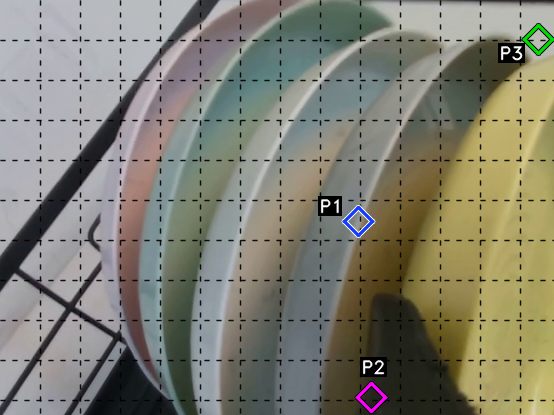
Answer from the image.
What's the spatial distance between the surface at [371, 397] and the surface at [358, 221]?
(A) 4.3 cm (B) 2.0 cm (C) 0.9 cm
(A)
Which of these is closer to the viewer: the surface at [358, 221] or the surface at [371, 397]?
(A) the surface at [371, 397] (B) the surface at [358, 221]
(A)
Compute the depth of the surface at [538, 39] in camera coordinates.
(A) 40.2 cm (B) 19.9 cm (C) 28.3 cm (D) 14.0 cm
(A)
